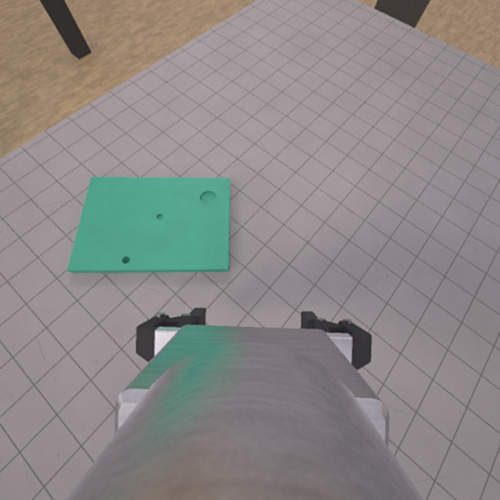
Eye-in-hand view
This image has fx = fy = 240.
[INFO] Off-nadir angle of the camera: 21 deg
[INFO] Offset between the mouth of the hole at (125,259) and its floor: 6 millimeters
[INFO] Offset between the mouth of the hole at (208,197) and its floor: 3 millimeters
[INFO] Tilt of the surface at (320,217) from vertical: 90 deg
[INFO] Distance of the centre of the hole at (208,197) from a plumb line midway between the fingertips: 114 millimeters
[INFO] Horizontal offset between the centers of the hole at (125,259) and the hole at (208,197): 86 millimeters
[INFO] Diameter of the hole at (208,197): 15 millimeters
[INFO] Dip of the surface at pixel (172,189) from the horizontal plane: 0 deg
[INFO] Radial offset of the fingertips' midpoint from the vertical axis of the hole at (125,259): 112 millimeters
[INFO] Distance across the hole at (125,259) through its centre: 6 millimeters
